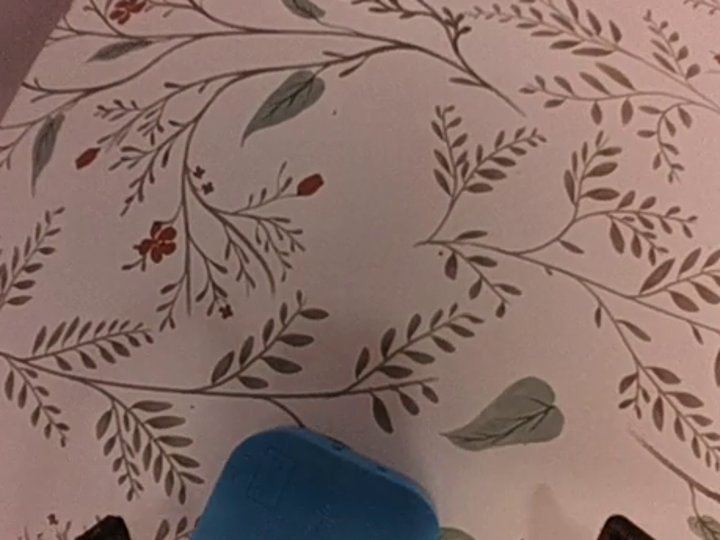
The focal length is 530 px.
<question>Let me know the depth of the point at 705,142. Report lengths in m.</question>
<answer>It's roughly 0.148 m from the lens.</answer>
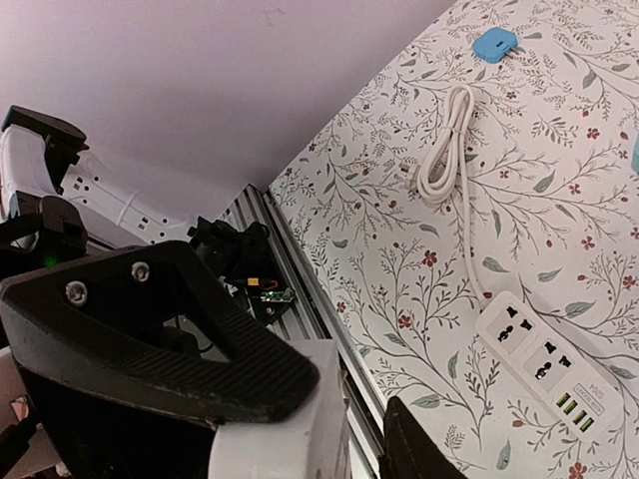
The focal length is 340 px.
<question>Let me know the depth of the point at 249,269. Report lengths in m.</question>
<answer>It's roughly 0.503 m from the lens.</answer>
